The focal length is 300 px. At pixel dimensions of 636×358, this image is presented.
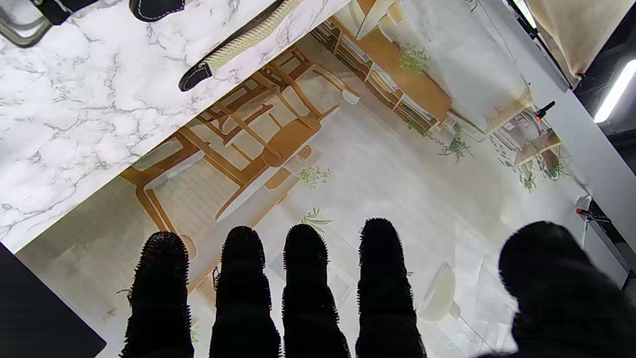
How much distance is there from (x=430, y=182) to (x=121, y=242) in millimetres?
680

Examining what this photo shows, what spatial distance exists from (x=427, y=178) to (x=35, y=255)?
783mm

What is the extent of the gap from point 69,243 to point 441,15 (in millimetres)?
1218

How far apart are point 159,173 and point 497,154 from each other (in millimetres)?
945

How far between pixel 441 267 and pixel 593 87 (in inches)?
134.10

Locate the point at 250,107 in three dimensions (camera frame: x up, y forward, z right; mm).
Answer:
(155, 654, -147)

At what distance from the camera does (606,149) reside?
1.832 m

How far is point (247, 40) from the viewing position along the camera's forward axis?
1.112ft

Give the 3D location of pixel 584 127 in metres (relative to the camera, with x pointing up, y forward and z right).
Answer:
(0.295, 1.774, 1.543)

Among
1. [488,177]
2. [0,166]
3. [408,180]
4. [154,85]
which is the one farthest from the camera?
[488,177]

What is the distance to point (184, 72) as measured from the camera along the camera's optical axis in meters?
0.309

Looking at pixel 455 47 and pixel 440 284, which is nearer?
pixel 440 284

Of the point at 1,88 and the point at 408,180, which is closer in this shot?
the point at 1,88

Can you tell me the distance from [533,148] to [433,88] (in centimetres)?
43.2

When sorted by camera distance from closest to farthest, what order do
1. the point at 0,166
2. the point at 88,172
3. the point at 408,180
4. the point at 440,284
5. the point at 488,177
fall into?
the point at 0,166 < the point at 88,172 < the point at 440,284 < the point at 408,180 < the point at 488,177

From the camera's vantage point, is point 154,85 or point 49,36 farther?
point 154,85

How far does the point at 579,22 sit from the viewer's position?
6.450 ft

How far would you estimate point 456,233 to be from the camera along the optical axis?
2.410ft

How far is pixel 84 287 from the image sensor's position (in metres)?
0.426

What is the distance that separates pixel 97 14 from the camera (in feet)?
0.570

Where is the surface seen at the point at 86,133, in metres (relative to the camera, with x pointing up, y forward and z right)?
(0.040, 0.257, -0.203)

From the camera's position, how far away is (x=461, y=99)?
1022 millimetres

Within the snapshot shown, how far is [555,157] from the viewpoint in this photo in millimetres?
1116
